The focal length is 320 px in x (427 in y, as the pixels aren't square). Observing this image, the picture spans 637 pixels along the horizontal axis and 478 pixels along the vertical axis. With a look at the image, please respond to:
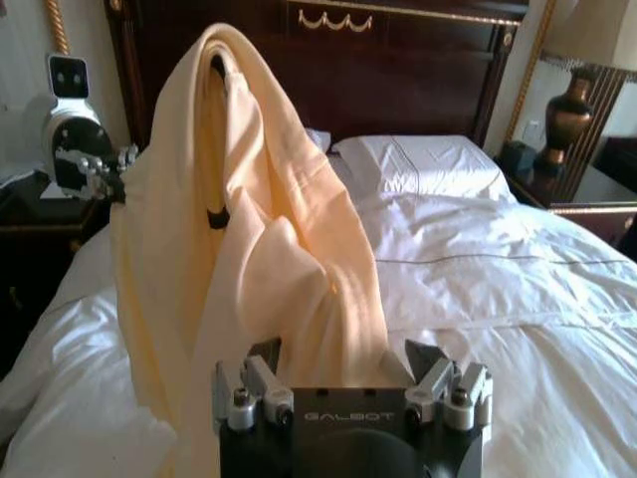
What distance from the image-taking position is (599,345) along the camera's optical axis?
91.9cm

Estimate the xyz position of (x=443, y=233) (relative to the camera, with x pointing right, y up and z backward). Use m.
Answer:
(0.417, 0.032, -1.097)

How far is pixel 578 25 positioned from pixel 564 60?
22.4 centimetres

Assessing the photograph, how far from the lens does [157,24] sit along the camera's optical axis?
1330mm

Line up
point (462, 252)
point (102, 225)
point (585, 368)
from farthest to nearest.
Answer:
1. point (102, 225)
2. point (462, 252)
3. point (585, 368)

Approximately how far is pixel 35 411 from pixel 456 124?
6.291 feet

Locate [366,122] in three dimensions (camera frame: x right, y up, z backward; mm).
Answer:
(242, 483, -1690)

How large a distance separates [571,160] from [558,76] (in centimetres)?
39.5

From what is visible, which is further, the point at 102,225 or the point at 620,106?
the point at 620,106

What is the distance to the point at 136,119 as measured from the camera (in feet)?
4.707

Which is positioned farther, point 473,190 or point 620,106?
point 620,106

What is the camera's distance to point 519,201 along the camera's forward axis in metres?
1.653

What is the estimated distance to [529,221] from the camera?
123.9 cm

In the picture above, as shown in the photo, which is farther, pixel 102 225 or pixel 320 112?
pixel 320 112

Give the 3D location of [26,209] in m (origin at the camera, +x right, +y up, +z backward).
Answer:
(-1.011, 0.095, -1.108)

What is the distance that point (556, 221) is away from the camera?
127.3 centimetres

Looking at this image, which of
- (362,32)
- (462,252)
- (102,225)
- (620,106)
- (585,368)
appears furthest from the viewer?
(620,106)

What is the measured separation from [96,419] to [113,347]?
0.467ft

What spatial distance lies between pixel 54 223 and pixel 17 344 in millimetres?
480

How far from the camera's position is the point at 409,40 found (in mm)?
1566

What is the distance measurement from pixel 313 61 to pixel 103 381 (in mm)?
1279

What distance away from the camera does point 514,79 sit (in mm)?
1809

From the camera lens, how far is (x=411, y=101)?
1.694 metres
